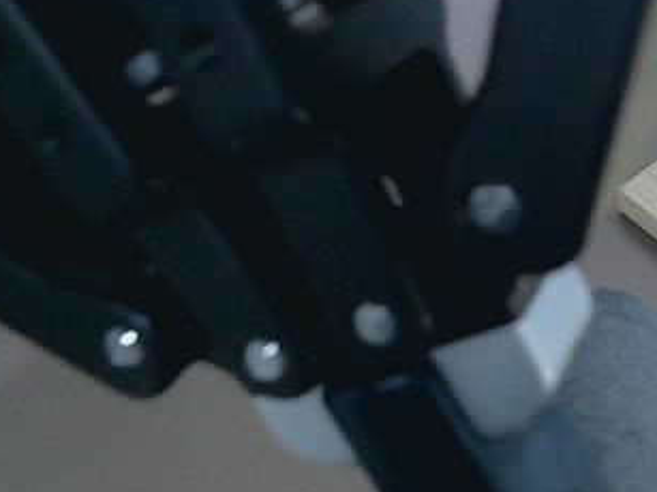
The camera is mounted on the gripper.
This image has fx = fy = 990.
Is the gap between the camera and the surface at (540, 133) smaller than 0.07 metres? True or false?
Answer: false
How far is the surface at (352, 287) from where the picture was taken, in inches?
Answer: 4.9
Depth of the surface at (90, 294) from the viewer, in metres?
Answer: 0.135
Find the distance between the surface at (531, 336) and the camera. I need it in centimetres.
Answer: 12.2
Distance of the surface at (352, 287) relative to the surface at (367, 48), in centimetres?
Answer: 2.9
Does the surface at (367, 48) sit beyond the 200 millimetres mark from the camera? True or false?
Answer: false
